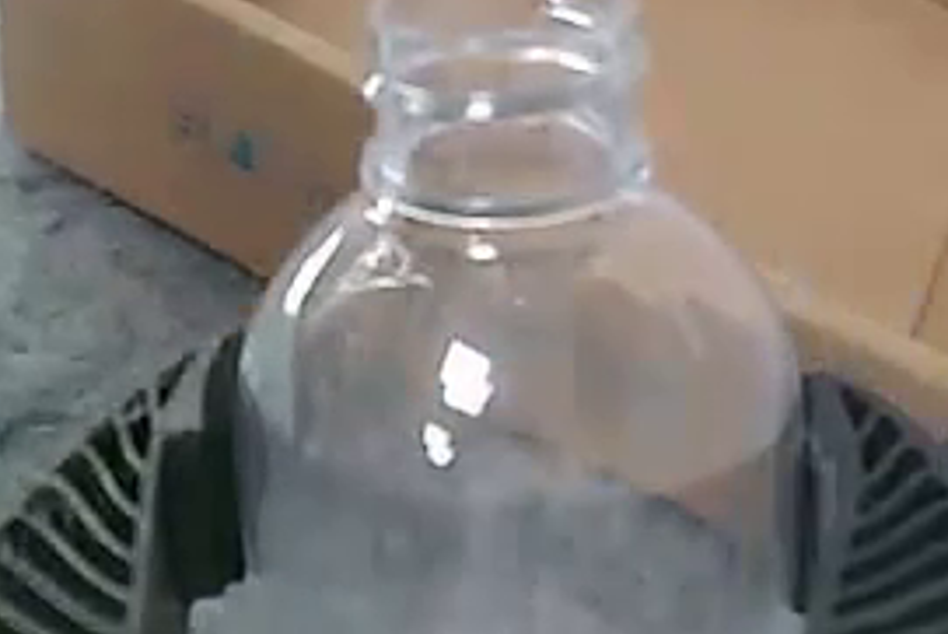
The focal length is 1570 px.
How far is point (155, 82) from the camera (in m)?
0.296
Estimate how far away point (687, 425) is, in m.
0.115
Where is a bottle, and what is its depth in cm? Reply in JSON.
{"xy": [519, 446], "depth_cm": 11.2}
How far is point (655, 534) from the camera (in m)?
0.114
